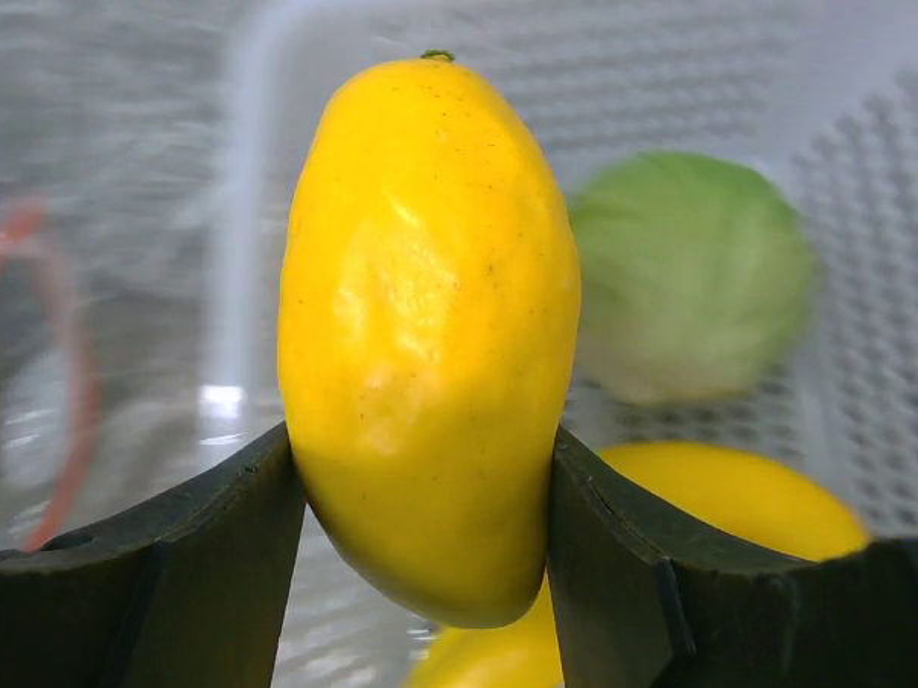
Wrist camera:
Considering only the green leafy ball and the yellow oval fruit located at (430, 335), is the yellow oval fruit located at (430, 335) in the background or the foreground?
The foreground.

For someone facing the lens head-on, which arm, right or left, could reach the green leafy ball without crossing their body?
Left.

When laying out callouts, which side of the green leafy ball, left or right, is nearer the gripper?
Left.

